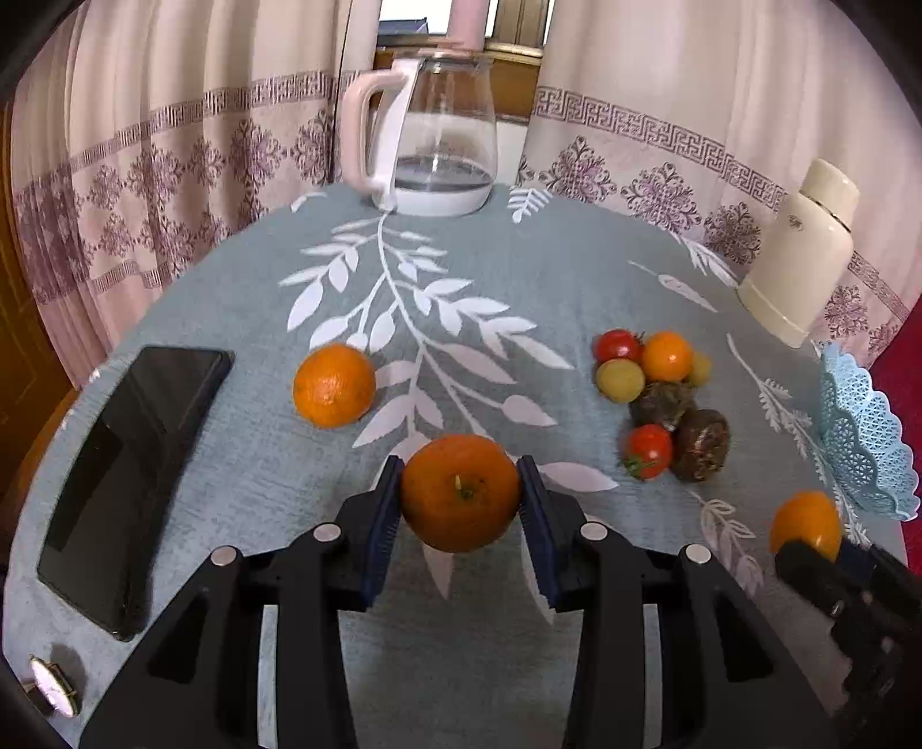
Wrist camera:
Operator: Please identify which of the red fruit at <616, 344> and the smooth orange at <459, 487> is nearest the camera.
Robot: smooth orange
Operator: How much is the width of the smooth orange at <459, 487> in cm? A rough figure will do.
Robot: 4
